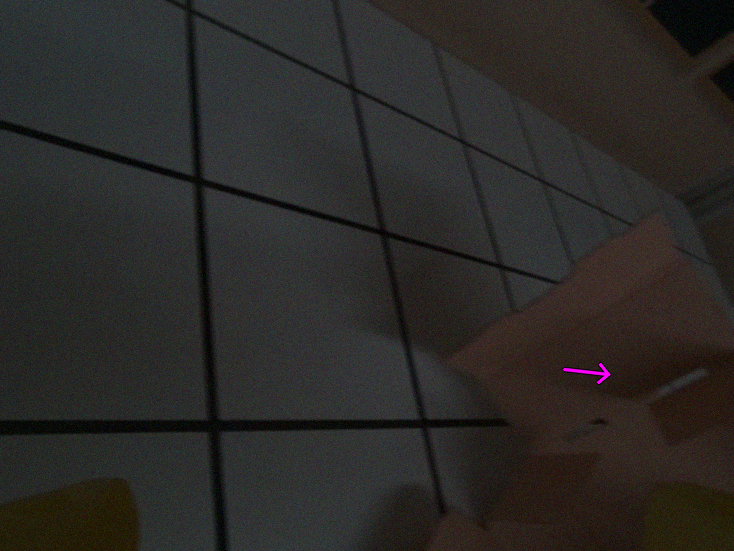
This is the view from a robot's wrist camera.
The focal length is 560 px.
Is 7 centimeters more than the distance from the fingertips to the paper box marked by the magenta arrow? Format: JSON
{"result": false}
